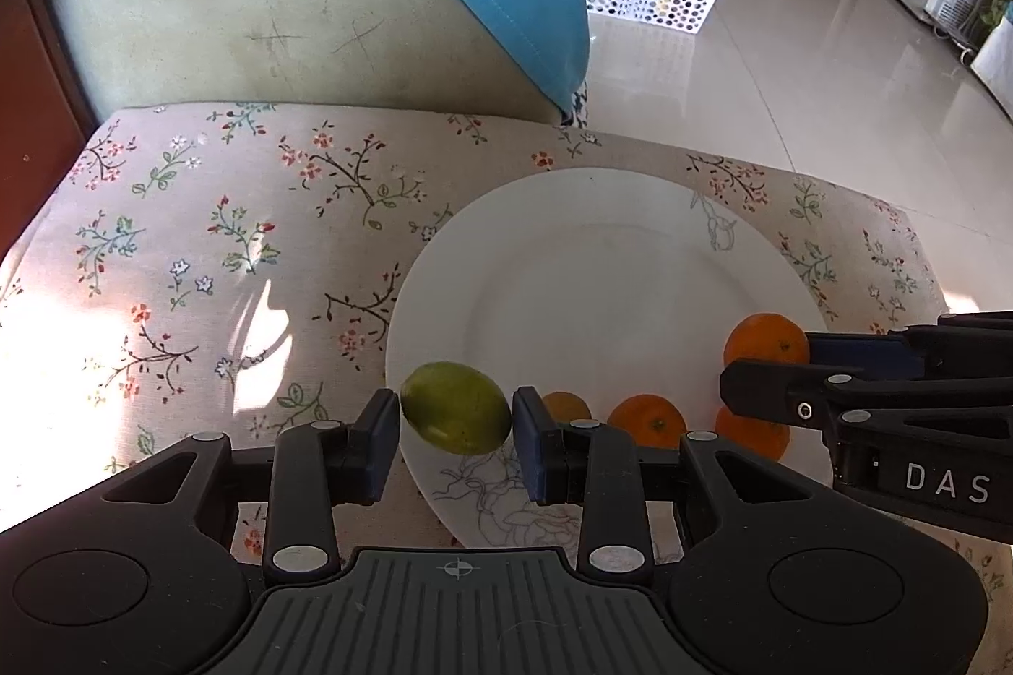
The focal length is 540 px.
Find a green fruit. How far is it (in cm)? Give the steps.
Location: (457, 410)
Opposite edges: (433, 445), (478, 371)
Apparent size = sqrt((478 - 433)^2 + (445 - 371)^2) = 87 px
Physical size: about 2.4 cm
Distance = focal length * physical size / apparent size = 540 * 2.4 / 87 = 14.9 cm
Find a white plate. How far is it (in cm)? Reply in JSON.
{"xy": [605, 285], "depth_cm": 23.9}
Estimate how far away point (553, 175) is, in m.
0.26
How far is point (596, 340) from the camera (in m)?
0.22
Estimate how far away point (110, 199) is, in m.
0.26
